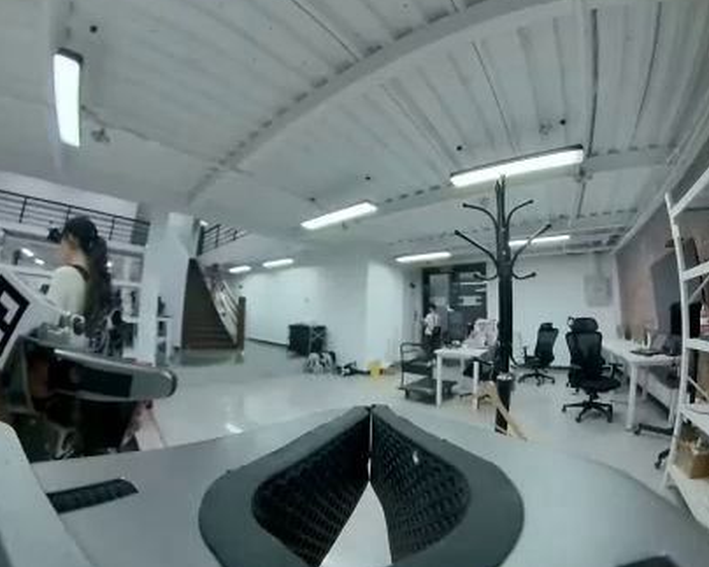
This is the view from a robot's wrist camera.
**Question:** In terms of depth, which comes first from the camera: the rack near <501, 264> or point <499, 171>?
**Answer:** rack near <501, 264>

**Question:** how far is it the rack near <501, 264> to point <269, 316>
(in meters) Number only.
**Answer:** 6.386

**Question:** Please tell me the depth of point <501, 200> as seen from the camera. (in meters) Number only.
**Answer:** 0.918

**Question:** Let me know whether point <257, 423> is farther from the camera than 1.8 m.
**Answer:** Yes

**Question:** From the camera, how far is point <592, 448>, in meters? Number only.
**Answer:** 1.593

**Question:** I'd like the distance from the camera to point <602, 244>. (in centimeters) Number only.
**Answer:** 400.3

